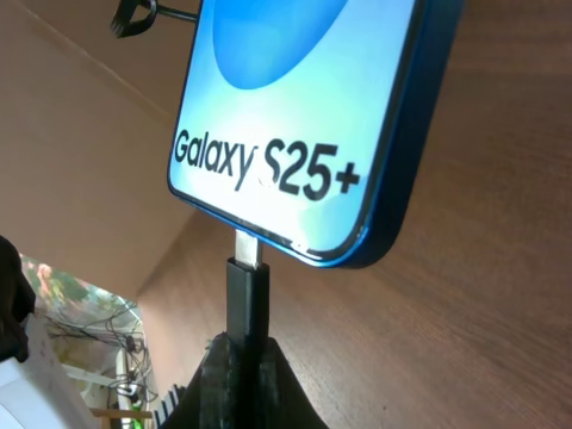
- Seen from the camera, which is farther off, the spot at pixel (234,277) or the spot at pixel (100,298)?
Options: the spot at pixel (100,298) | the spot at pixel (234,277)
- the spot at pixel (100,298)
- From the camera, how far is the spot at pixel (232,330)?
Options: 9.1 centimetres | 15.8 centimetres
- 9.1 centimetres
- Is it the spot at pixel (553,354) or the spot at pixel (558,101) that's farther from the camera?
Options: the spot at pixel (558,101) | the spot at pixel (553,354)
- the spot at pixel (558,101)
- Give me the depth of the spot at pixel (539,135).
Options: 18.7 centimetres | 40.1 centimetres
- 40.1 centimetres
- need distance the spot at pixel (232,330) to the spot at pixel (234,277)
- 1.3 centimetres
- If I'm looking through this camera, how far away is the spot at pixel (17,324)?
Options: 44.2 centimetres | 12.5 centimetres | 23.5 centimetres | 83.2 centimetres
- 23.5 centimetres
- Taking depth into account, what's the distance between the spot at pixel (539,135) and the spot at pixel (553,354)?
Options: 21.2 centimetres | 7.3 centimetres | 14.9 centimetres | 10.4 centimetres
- 21.2 centimetres
